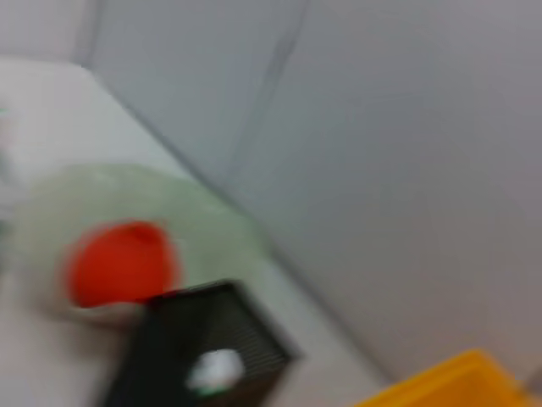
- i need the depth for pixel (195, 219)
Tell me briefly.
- I'd estimate 519 millimetres.
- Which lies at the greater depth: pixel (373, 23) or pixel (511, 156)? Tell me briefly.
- Farther: pixel (373, 23)
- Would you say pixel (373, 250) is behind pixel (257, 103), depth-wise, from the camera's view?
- No.
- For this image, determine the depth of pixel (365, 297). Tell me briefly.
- Depth: 508 millimetres.
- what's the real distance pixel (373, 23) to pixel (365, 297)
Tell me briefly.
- About 263 millimetres.
